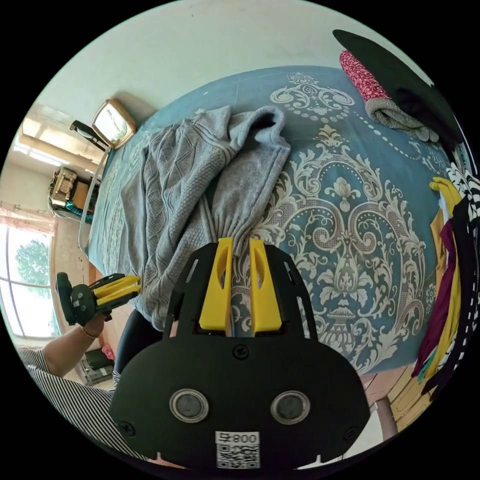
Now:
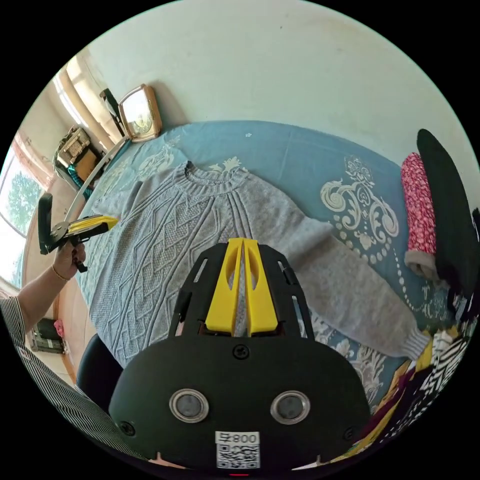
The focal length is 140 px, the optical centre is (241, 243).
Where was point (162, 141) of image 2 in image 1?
[141, 132]
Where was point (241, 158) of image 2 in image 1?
[204, 107]
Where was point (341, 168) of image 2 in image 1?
[285, 81]
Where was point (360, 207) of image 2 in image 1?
[308, 95]
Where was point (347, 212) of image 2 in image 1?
[296, 100]
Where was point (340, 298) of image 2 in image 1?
[312, 146]
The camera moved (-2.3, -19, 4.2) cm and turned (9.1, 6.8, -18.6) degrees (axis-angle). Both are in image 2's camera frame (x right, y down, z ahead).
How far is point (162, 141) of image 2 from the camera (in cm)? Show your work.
In image 1: (141, 132)
Lens distortion: too large to triangulate
Depth ≈ 50.6 cm
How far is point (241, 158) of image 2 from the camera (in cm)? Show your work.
In image 1: (204, 107)
Lens distortion: too large to triangulate
Depth ≈ 34.9 cm
